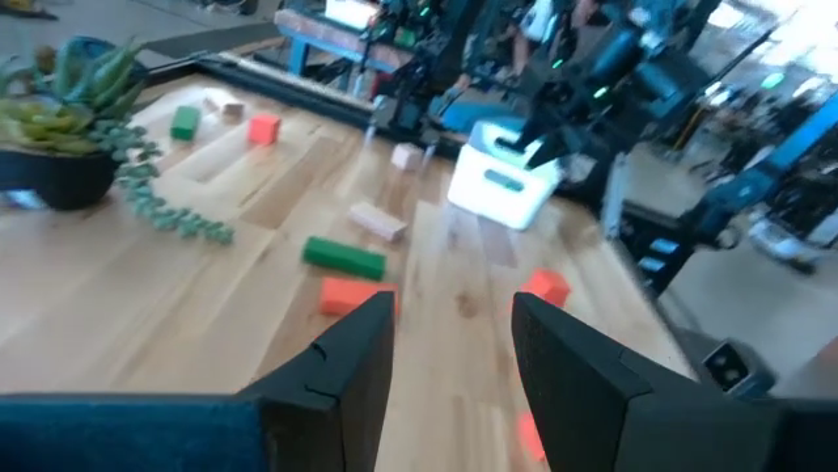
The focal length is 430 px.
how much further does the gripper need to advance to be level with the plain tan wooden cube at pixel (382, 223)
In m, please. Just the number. 0.343
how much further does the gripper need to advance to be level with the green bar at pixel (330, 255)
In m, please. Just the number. 0.260
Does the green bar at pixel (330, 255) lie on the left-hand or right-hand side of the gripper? left
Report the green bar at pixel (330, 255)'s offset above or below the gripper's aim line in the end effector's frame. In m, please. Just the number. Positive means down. 0.089
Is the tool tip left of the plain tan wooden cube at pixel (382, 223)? No.
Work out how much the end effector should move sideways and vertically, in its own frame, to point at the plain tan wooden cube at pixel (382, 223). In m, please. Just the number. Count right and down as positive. -0.053, 0.085
